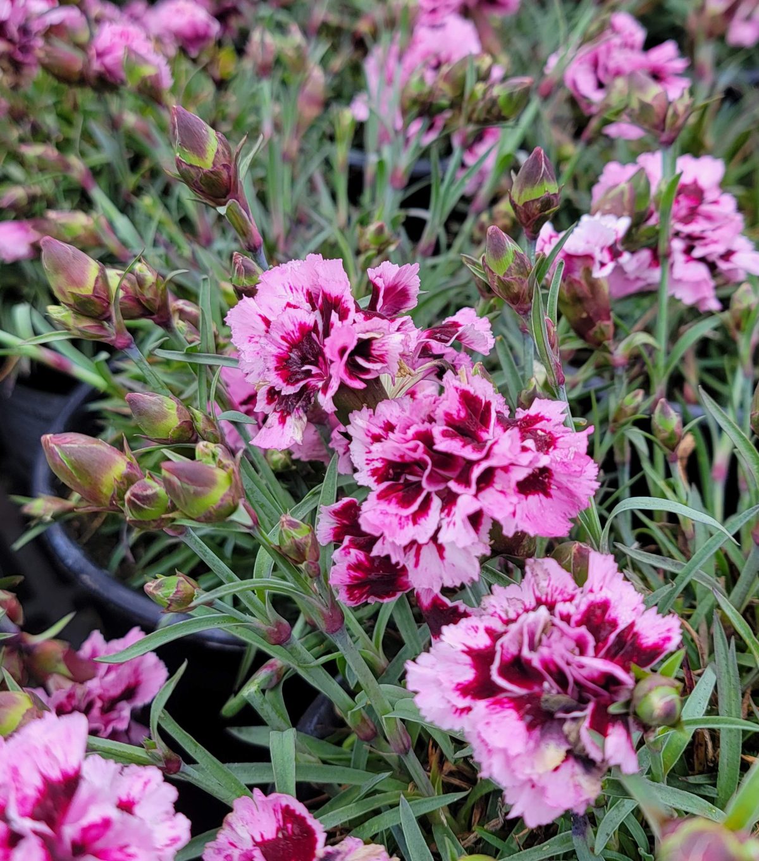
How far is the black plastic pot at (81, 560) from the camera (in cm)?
28.1
